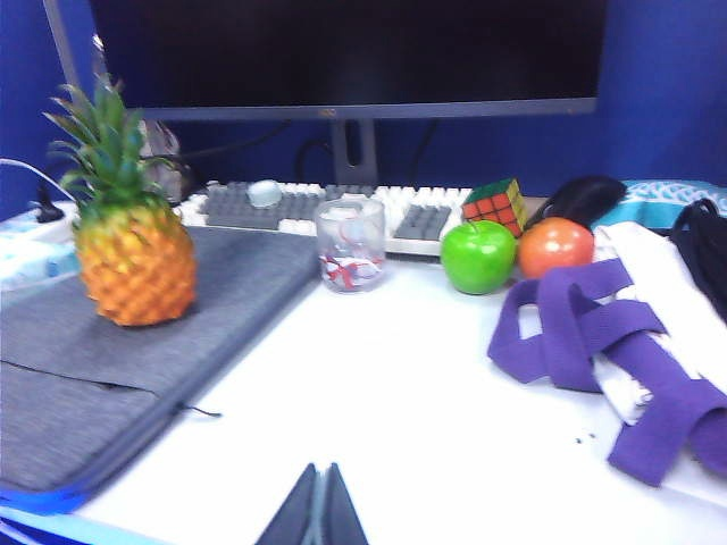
The green apple at column 478, row 249 measures 7.6 cm across.
Depth-wise, of the pineapple at column 134, row 250 and the keyboard at column 420, row 215, the nearer is the pineapple.
The purple-strapped bag at column 582, row 328 sits 39.9 cm from the camera.
The range from the camera to the green apple at column 478, row 249 is 53.0 cm.
